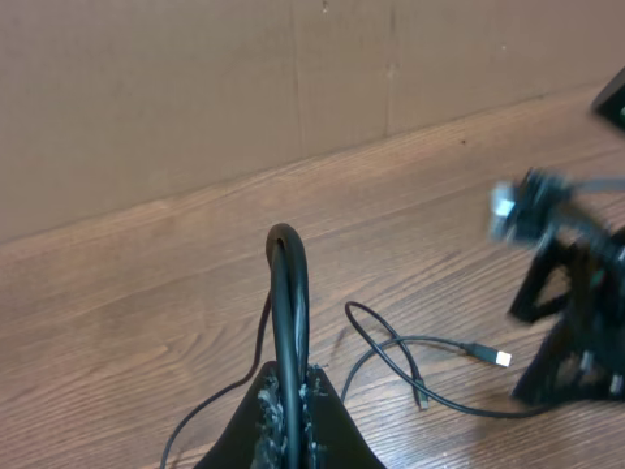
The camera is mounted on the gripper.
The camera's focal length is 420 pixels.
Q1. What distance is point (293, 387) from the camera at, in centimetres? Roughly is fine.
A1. Close to 8 cm.

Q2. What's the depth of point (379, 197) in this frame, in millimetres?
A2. That's 615 mm.

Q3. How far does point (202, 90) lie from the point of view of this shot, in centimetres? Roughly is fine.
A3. Point (202, 90) sits about 55 cm away.

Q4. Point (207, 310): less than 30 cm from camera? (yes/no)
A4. no

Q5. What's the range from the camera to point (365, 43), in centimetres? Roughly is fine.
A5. Approximately 58 cm.

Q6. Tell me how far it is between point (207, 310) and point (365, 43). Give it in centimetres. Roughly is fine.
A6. My estimate is 41 cm.

